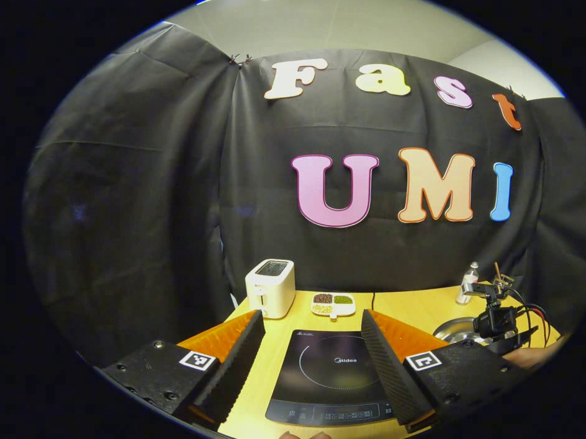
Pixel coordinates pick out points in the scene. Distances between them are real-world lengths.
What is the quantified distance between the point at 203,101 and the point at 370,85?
2.270 ft

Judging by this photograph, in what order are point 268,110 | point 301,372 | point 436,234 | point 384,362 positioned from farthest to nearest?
point 268,110, point 436,234, point 301,372, point 384,362

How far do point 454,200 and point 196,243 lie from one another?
104.4 centimetres

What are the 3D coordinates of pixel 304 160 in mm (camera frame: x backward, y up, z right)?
(-708, 251, 39)

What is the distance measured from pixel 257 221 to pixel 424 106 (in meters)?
0.881

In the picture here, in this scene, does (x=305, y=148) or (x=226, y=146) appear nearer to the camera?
(x=305, y=148)

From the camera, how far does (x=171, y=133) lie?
54.3 centimetres

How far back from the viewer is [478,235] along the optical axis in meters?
0.558

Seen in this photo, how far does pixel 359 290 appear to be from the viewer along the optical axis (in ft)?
2.435

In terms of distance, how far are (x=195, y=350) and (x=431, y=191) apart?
78.1 cm

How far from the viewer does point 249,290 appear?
548 millimetres

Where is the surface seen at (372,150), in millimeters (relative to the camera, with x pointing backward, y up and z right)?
(-637, 285, 279)

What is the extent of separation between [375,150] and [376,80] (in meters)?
0.388

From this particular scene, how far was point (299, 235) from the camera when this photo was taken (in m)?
0.767

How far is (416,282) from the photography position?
0.676 metres

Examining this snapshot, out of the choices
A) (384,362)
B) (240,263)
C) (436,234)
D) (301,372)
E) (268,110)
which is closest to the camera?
(384,362)

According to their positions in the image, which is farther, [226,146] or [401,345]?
[226,146]

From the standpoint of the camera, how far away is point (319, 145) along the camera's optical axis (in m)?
0.689

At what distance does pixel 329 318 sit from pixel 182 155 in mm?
826

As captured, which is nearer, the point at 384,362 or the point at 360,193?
the point at 384,362

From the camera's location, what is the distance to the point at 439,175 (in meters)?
0.569

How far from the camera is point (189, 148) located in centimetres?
64.9

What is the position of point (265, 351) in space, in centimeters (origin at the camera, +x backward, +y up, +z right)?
(-40.0, -38.1, -8.1)
